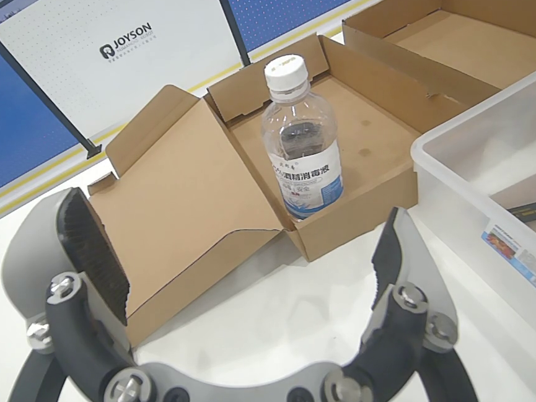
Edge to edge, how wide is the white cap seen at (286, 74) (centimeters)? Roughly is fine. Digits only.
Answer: 3
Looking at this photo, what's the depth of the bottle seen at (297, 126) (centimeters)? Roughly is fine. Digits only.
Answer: 23
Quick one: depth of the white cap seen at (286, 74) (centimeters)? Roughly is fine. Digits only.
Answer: 21
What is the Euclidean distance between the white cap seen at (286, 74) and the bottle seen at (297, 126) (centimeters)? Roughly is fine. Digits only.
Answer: 4
